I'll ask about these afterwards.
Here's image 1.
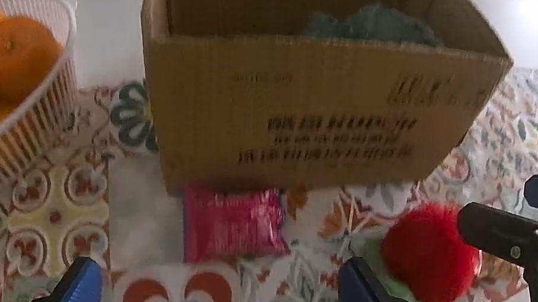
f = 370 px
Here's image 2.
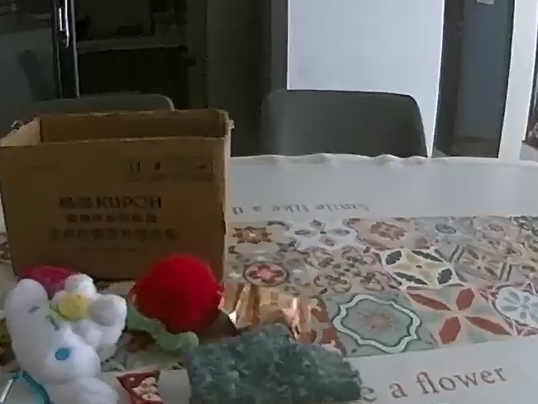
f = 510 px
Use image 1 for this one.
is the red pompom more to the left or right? Right
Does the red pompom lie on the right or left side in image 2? Left
